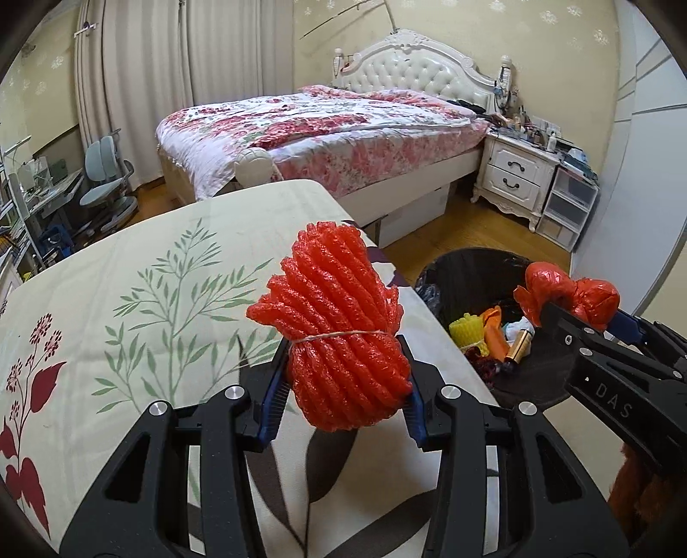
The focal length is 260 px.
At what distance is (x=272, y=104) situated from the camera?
1.21 meters

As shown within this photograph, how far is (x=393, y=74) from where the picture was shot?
6.247 feet

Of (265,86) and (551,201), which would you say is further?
(265,86)

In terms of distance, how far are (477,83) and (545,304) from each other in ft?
7.37

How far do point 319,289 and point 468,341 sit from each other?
0.31 metres

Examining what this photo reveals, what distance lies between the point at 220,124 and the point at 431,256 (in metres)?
1.17

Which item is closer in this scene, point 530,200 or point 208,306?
point 208,306

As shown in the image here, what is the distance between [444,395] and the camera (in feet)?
0.24

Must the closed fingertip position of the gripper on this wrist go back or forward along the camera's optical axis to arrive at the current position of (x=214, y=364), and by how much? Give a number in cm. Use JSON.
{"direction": "forward", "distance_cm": 3.2}

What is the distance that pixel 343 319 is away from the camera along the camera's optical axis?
0.282 ft

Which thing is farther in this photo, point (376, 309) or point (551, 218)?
point (551, 218)

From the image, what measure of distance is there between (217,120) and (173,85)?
1.67 meters

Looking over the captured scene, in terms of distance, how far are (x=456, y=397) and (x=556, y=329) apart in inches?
3.86

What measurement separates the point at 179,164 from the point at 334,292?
3.527 ft

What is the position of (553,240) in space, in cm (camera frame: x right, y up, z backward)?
(145.7, 26.0, -141.3)

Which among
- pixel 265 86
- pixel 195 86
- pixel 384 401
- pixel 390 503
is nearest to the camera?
pixel 384 401

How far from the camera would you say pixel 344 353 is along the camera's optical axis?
8.1 cm

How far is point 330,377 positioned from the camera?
81mm

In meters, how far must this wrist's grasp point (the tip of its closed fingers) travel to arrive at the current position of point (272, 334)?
0.08

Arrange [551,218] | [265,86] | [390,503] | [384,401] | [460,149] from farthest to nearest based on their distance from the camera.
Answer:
1. [265,86]
2. [551,218]
3. [460,149]
4. [390,503]
5. [384,401]

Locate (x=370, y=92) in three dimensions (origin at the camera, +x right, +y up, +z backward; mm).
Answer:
(198, 1424, -1682)

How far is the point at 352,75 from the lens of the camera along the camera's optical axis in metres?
2.21

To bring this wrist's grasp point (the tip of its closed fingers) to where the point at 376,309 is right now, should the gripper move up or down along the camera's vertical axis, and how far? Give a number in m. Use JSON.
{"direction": "up", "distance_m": 0.024}

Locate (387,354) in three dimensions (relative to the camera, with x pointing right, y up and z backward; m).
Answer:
(0.014, -0.025, -0.083)

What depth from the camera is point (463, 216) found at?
158.8 centimetres

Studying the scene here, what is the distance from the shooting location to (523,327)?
0.34m

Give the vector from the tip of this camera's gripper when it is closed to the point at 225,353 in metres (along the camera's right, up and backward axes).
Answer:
(-0.085, -0.019, -0.040)
